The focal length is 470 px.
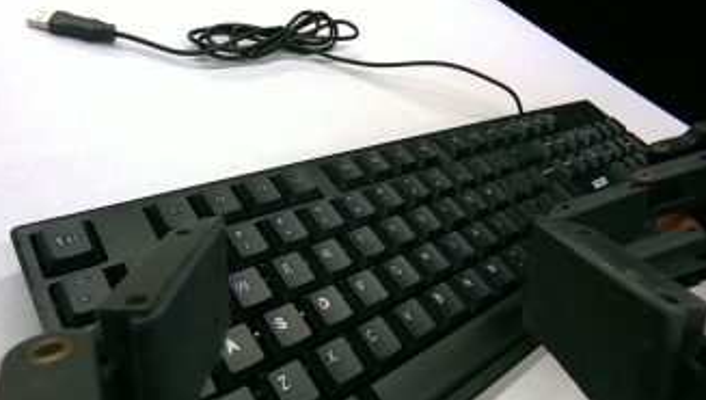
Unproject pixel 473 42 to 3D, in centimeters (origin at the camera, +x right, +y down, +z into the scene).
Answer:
(12.4, -16.2, 48.7)

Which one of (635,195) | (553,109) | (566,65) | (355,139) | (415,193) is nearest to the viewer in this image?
(635,195)

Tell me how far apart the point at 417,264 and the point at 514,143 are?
15.1cm

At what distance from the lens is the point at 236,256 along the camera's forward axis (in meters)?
0.169

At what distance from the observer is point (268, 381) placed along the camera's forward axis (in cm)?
14.0

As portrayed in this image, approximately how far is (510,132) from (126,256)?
24.4 cm

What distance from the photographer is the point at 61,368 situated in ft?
0.187

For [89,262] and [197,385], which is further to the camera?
[89,262]

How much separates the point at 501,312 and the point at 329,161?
4.06 inches

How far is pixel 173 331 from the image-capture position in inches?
2.69

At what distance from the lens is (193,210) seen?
0.175m

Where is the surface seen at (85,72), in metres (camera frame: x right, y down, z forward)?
(-0.143, -0.068, 0.246)

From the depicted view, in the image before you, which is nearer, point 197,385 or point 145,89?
point 197,385

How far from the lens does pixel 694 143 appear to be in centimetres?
19.7

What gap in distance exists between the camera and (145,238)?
0.164 metres

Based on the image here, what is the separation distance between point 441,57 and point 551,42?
0.240 metres

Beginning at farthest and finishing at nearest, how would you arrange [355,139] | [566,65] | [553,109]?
[566,65] → [553,109] → [355,139]

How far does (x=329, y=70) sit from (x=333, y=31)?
42 mm

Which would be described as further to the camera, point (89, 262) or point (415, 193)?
point (415, 193)

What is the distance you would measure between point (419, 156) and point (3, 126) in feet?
0.646

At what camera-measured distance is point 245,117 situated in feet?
0.864

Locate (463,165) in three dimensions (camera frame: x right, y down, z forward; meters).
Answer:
(0.061, -0.019, 0.263)

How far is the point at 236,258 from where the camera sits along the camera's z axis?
0.168 m
